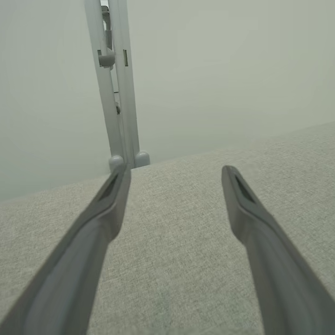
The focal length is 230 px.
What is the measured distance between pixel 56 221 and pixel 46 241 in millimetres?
26

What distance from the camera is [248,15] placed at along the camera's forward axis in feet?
1.849

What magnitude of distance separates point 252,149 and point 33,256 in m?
0.317

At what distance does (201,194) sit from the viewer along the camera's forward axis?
0.819 ft

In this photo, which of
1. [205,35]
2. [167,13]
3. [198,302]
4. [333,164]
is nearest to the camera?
[198,302]

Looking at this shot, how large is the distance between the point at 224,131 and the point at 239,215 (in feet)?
2.171

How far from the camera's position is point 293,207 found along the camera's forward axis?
225 mm

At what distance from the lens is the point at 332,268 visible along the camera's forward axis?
16.7cm

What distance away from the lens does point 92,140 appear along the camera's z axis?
0.568 meters

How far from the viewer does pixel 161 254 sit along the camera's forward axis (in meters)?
0.183

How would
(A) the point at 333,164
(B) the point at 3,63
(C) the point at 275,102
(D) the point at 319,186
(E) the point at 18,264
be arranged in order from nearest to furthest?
1. (E) the point at 18,264
2. (D) the point at 319,186
3. (A) the point at 333,164
4. (B) the point at 3,63
5. (C) the point at 275,102

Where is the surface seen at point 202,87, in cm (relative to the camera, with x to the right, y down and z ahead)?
(9.8, -21.9, 60.6)

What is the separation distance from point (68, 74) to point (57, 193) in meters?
0.319

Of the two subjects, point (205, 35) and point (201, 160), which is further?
point (205, 35)

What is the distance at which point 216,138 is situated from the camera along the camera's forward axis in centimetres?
71.2

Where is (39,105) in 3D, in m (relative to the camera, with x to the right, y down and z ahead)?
(-0.276, -0.135, 0.485)

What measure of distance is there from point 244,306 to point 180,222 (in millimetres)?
86

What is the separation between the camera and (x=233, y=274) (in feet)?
0.543

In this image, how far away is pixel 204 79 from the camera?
0.598 m

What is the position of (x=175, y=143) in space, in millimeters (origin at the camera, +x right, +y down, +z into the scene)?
(25, -72, 657)

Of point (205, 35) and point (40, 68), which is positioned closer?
point (40, 68)

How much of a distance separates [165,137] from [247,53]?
1.070ft
